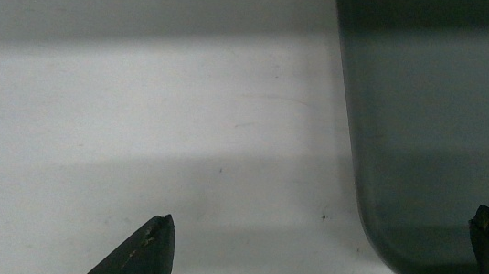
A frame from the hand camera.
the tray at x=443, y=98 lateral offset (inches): right 2.1
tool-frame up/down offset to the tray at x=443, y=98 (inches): up 0.5
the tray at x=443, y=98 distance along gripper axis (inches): 2.2
